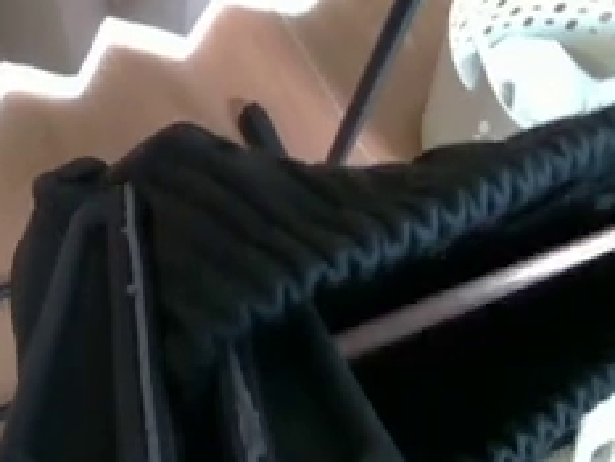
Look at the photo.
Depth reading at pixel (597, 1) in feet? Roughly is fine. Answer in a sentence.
The camera is 4 ft from pixel (597, 1).

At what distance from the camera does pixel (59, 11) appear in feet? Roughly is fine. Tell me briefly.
Estimated at 4 ft.

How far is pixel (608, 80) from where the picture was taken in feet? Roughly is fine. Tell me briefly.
Maybe 5 ft.

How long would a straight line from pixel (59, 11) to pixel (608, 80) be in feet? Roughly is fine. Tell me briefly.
About 3 ft, straight-line.

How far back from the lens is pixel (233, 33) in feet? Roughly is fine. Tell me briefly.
5 ft or so.

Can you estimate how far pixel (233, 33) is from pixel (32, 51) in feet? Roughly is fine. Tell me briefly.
Roughly 1 ft.

